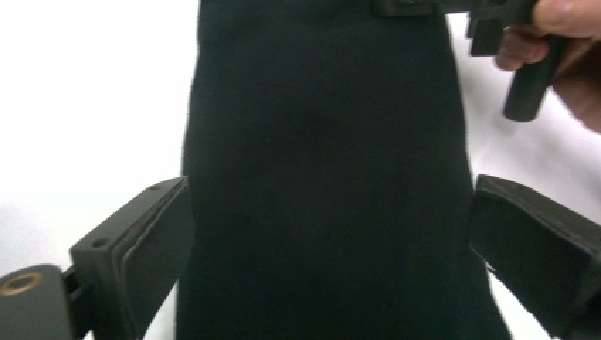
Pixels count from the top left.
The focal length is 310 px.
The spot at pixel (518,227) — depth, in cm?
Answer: 7.4
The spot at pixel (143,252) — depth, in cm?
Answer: 6.7
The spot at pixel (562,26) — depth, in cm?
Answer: 16.0
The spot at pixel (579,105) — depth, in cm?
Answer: 21.2
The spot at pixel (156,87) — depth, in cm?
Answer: 18.8
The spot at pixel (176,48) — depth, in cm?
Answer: 20.2
